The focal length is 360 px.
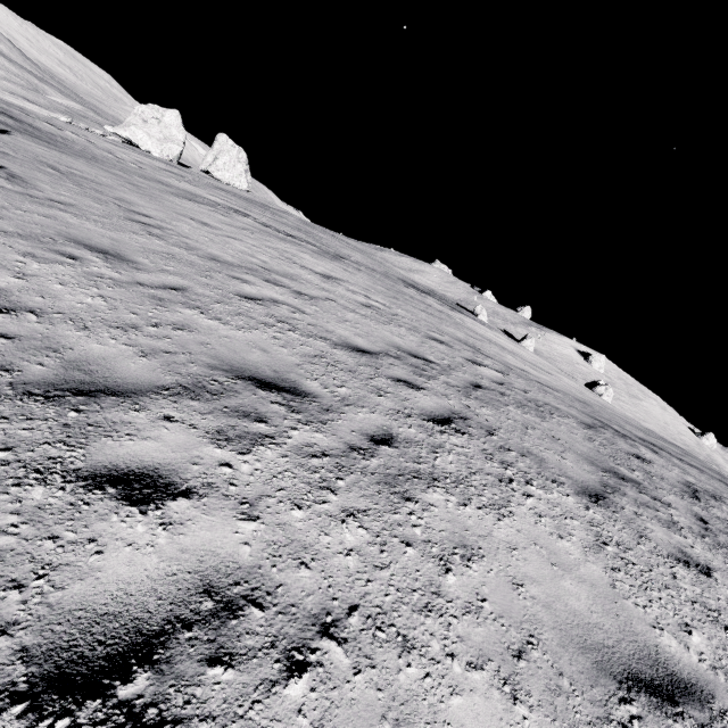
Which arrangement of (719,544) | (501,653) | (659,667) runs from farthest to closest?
1. (719,544)
2. (659,667)
3. (501,653)

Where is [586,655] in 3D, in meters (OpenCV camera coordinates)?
(1.58, 2.07, 2.58)

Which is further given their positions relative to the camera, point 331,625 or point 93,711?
point 331,625

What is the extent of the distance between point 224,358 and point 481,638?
3.67 meters

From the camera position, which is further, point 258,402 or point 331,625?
point 258,402

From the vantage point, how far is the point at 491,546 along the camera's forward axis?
319 cm

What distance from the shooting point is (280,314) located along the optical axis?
6602mm

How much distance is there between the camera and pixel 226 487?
2691mm

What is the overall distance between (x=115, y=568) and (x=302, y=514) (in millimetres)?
1165

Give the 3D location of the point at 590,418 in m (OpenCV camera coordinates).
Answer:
(5.88, 1.40, 9.43)

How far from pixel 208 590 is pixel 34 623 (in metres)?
0.74

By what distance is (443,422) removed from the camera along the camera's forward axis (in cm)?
505

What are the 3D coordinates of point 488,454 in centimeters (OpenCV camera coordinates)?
(161, 117, 470)

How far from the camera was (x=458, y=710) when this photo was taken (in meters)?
1.97

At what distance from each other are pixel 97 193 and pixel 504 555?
38.7 ft

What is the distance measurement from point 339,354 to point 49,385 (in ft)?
12.2

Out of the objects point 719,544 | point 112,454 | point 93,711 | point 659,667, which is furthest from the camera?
point 719,544

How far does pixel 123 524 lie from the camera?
2.17m

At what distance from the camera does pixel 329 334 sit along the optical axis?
263 inches

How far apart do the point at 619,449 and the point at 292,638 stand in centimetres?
815

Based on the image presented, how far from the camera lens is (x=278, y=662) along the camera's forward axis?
185 centimetres

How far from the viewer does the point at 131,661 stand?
64.9 inches

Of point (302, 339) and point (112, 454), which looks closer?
point (112, 454)
